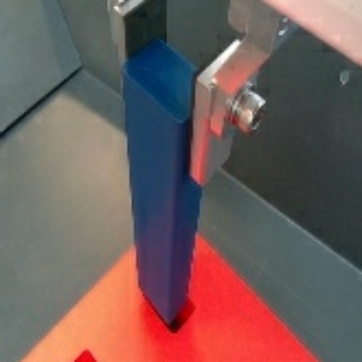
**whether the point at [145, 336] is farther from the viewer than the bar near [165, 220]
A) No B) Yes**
B

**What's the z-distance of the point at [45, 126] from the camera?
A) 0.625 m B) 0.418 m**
B

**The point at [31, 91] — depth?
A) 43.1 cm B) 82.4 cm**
A

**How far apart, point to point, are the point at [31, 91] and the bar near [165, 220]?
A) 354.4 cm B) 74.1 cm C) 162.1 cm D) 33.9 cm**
D

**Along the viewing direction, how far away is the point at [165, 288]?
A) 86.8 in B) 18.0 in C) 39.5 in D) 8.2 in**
D

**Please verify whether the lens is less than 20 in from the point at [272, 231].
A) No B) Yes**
B

